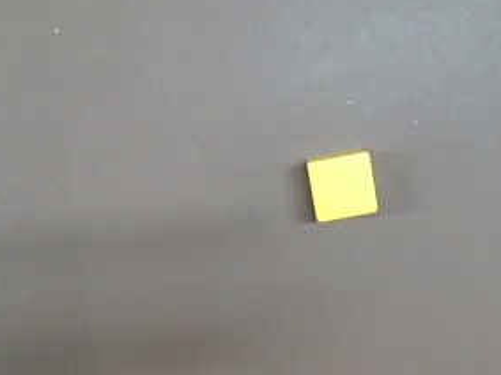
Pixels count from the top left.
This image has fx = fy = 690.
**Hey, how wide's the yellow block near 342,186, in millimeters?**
49

